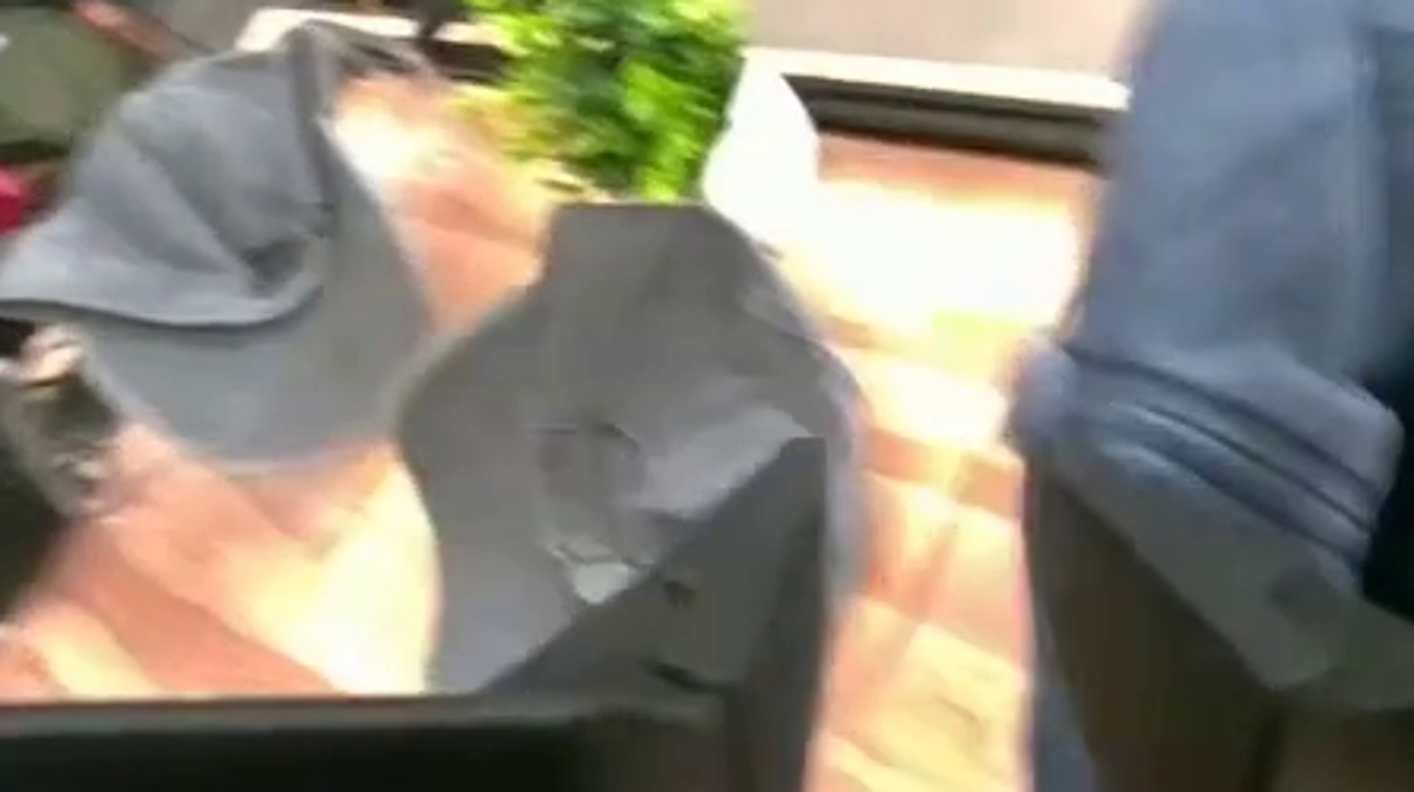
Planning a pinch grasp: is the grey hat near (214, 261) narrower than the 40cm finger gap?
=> Yes.
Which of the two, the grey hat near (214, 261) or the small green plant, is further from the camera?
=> The grey hat.
